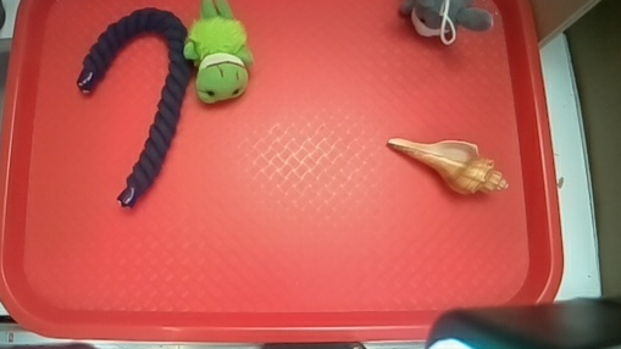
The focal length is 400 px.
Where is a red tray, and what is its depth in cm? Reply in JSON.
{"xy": [275, 276], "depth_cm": 28.5}
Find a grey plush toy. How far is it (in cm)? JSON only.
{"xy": [443, 1], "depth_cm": 27.3}
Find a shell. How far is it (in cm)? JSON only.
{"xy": [453, 164], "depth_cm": 27.8}
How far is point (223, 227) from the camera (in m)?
0.29
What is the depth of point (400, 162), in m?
0.30
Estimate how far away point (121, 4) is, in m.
0.30
